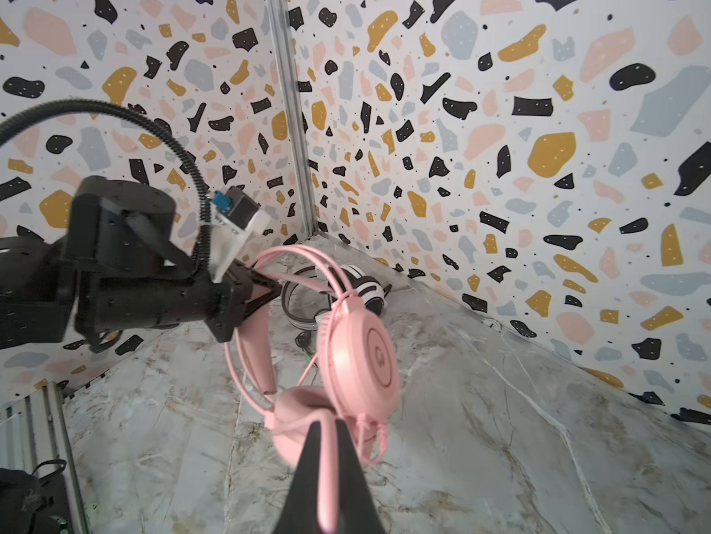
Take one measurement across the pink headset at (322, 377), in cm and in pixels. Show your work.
Actual size: about 16.0 cm
Edge pixels: (261, 413), (389, 338)
Size in the image = sqrt((389 - 261)^2 + (413 - 338)^2) = 148 px
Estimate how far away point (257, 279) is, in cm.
35.8
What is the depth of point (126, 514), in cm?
44.4
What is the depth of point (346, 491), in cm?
6.5
